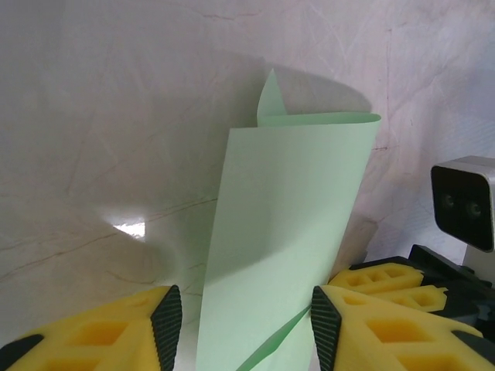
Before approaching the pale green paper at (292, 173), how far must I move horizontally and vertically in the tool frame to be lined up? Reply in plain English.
The in-plane displacement from the gripper axis to the pale green paper at (292, 173) amounts to 17 mm right and 28 mm up.
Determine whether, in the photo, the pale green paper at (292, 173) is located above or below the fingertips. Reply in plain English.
The pale green paper at (292, 173) appears above the fingertips in the photo.
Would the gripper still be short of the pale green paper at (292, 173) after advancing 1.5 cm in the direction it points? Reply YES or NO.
YES
